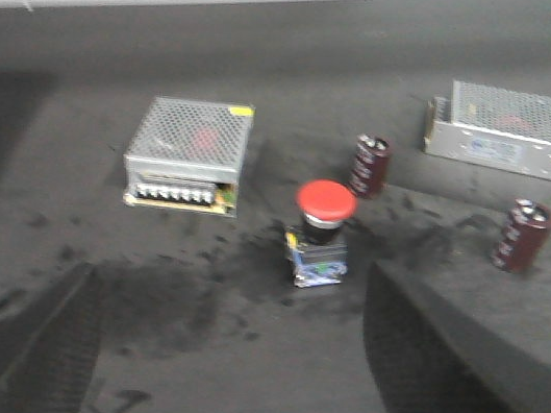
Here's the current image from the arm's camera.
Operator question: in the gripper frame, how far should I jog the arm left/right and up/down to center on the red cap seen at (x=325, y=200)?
64 millimeters to the right, then 78 millimeters down
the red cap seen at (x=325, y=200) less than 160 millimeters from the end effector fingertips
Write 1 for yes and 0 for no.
0
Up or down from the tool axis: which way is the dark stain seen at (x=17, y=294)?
down
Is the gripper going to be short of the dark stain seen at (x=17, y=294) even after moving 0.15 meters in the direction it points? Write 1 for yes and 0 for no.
1
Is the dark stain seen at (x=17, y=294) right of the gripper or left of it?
left
